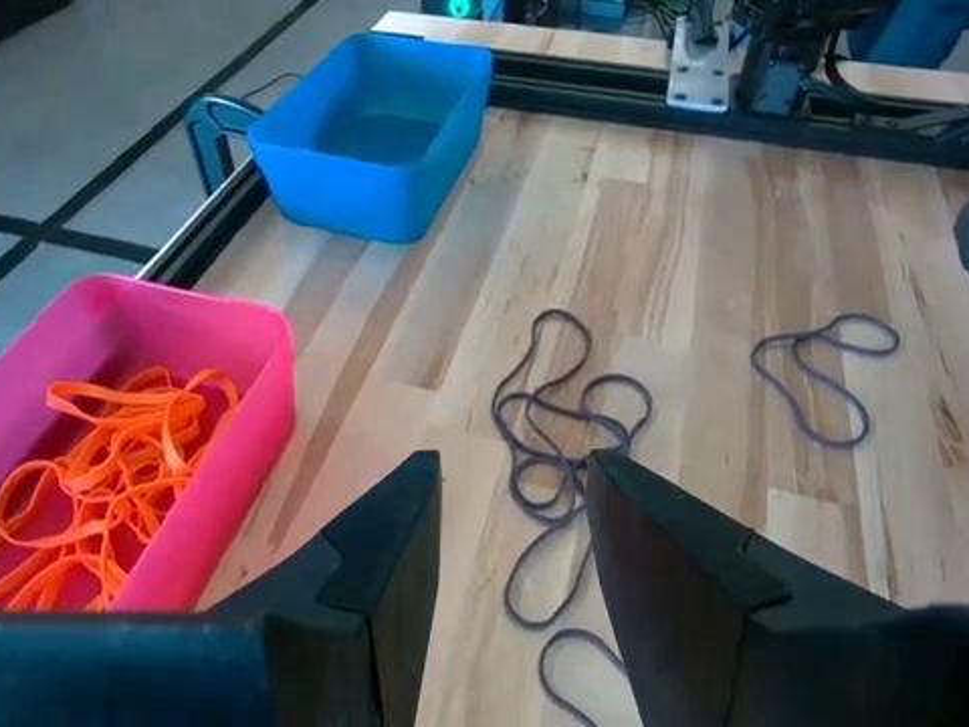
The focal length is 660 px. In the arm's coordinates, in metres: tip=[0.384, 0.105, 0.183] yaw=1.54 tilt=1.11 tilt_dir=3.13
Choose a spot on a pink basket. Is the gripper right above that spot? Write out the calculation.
Pink basket: at (120, 326)
Where the gripper would land: below the picture
Offset right in the picture ≈ -0.203 m
Offset up in the picture ≈ 0.202 m
Picture right, in the arm's axes = (cos(yaw), sin(yaw)) = (cos(1.54), sin(1.54)) = (0.031, 1.000)
Picture up, in the arm's axes = (-sin(yaw), cos(yaw)) = (-1.000, 0.031)
Move = offset right × picture right + offset up × picture up = -0.203 × (0.031, 1.000) + 0.202 × (-1.000, 0.031) = (-0.208, -0.197) m
New position = tip + move = (0.384, 0.105) + (-0.208, -0.197) = (0.176, -0.092) m
Distance to move = √((-0.208)² + (-0.197)²) = 0.286 m
Lined up (within 0.02 m)? 0.286 ≥ 0.02, so no
